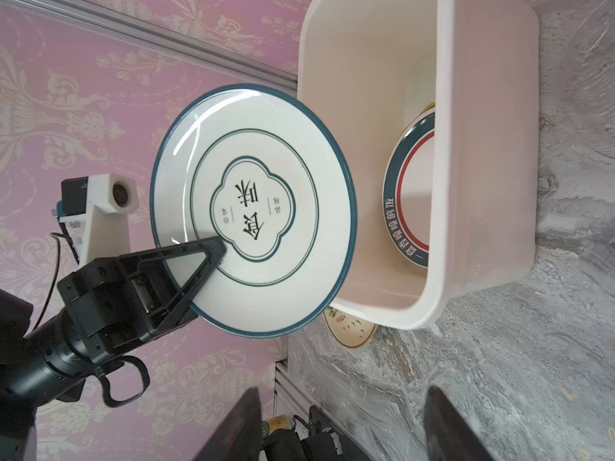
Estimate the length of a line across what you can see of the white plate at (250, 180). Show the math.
Real size ≈ 18.2 cm
Edges: (194, 102), (315, 315)
Size in pixels = √((315 - 194)² + (315 - 102)²) = 245 px
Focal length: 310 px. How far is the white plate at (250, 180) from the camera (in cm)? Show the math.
Distance from the camera = focal length · real size / size in pixels = 310 · 18.2 / 245 = 23.0 cm
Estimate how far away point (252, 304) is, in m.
0.246
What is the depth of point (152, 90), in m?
0.693
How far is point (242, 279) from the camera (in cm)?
25.1
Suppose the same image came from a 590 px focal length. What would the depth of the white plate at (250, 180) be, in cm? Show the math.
Distance from the camera = focal length · real size / size in pixels = 590 · 18.2 / 245 = 43.8 cm
